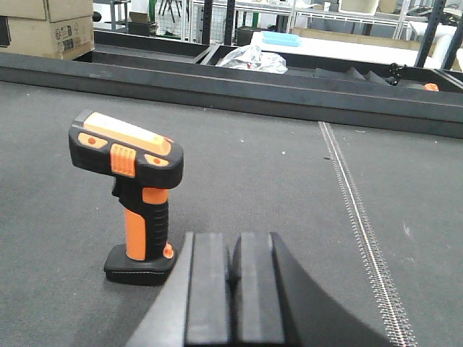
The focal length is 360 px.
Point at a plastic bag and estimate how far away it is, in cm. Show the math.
Pixel: (248, 57)
Edge pixels: (227, 55), (285, 61)
Apparent size = sqrt((285 - 227)^2 + (61 - 55)^2) = 58 px
True size: about 27.0 cm
Distance from the camera = focal length * true size / apparent size = 360 * 27.0 / 58 = 167.6 cm
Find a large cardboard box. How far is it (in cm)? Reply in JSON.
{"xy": [42, 28], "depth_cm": 90.2}
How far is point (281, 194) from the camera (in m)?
0.59
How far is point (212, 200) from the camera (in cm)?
55.9
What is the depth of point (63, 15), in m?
0.96
